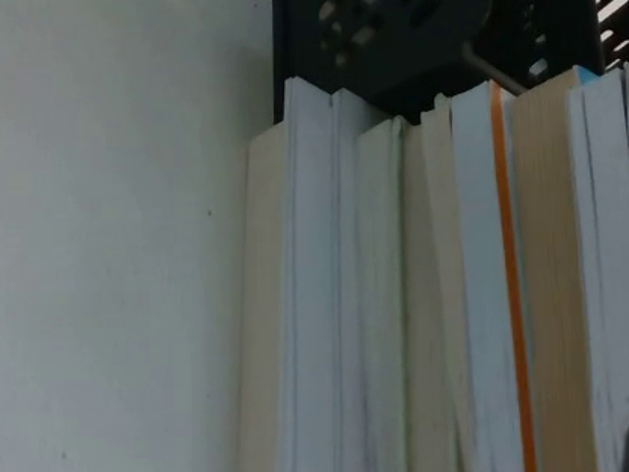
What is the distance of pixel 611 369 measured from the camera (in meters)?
0.219

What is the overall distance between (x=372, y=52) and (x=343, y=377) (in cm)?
11.8

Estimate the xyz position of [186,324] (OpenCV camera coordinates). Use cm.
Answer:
(-4.2, 2.9, 29.8)

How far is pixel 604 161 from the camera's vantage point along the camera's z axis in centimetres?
23.2

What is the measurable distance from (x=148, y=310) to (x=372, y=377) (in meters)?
0.074

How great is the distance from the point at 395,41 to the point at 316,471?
148mm

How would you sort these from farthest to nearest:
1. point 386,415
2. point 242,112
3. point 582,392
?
point 242,112 > point 386,415 > point 582,392

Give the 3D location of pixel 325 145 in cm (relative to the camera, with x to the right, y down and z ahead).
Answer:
(0.4, -3.0, 30.4)

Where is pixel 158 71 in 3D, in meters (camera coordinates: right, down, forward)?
(-0.055, -0.058, 0.326)

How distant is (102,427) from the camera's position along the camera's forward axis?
27.0cm

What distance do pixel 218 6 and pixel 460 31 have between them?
109 millimetres

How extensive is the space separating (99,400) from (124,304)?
31mm

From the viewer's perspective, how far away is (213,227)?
0.316 metres

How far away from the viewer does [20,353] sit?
258 millimetres

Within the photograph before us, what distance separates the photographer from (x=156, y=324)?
29.2cm

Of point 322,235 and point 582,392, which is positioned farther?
point 322,235

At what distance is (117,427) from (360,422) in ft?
0.241

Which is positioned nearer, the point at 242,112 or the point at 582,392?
the point at 582,392

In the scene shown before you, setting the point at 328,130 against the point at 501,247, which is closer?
the point at 501,247

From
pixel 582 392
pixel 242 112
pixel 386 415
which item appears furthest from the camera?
pixel 242 112

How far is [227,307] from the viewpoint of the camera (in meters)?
0.309

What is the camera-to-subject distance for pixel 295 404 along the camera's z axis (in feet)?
0.888

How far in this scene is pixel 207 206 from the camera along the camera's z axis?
0.317 metres
